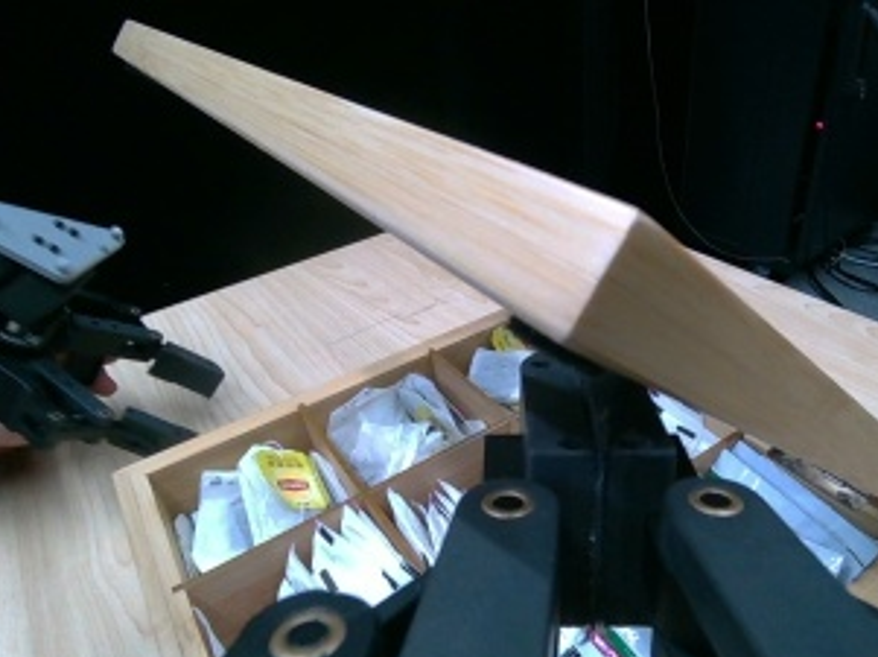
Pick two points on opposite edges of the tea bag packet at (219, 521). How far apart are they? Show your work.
True size ≈ 2.1 cm
Opposite edges: (196, 521), (246, 521)
Size in pixels = 246 - 196 = 50 px
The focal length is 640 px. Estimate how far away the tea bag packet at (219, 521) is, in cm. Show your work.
Depth = focal length * true size / size in pixels = 640 * 2.1 / 50 = 26.9 cm
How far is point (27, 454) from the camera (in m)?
0.39
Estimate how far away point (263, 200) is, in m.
0.95
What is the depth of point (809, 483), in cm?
23.7
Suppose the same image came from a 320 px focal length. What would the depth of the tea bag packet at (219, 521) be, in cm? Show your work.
Depth = focal length * true size / size in pixels = 320 * 2.1 / 50 = 13.4 cm
